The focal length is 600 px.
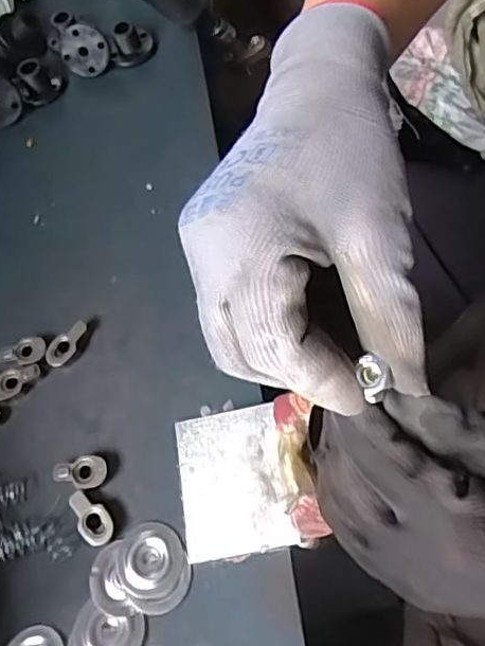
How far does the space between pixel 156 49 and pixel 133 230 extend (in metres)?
0.170

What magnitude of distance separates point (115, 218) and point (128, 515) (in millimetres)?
200

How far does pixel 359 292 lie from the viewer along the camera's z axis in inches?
8.19

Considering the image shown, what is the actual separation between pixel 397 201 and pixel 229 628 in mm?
244

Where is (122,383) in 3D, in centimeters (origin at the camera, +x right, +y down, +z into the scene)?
(-7.7, 3.6, 39.1)

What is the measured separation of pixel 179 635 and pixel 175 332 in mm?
165

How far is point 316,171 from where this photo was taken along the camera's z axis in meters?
0.192

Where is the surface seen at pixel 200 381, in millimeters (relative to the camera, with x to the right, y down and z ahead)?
(-27, 34, 386)

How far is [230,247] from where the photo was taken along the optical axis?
189 mm

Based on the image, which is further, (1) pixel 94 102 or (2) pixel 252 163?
(1) pixel 94 102

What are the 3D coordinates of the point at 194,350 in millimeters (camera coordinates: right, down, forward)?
(-31, 15, 392)

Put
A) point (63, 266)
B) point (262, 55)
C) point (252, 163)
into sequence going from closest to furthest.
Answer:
1. point (252, 163)
2. point (63, 266)
3. point (262, 55)

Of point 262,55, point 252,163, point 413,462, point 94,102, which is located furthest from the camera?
point 262,55

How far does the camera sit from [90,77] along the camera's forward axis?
1.575 feet

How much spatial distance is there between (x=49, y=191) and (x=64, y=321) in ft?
0.364

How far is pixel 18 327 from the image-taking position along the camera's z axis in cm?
40.7

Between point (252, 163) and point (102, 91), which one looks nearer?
point (252, 163)

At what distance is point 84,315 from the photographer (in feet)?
1.336

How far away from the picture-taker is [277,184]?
0.189 metres

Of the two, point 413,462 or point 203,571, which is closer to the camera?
point 413,462

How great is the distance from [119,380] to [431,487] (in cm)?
22.3

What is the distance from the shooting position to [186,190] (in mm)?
434

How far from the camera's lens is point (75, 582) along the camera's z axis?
34.9 centimetres
